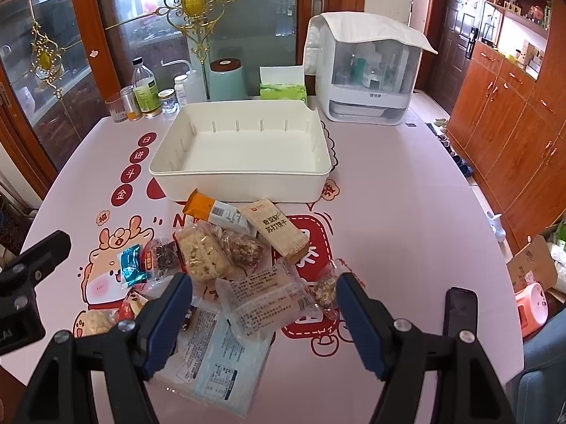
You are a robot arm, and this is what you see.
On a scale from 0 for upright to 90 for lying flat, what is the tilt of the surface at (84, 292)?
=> 90°
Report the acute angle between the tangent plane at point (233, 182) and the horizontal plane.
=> 85°
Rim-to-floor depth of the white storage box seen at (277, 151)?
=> 3.3 inches
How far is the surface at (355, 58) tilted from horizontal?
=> 88°
